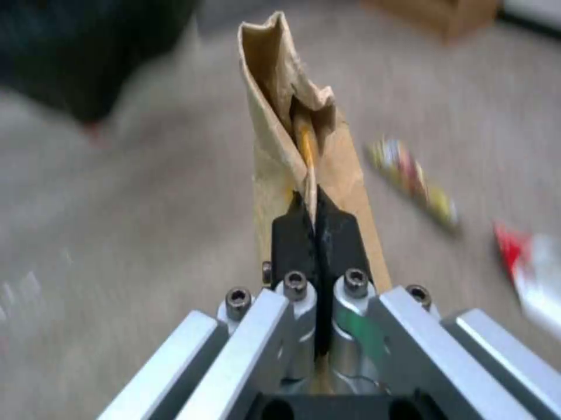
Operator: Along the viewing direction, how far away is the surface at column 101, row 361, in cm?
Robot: 33 centimeters
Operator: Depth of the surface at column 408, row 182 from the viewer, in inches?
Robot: 20 inches
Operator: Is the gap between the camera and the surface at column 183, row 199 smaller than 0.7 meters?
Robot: yes
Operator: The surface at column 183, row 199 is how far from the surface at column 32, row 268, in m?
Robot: 0.22 meters
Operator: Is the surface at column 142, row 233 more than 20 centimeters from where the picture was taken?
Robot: yes
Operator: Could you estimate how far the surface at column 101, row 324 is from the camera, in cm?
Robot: 35 centimeters
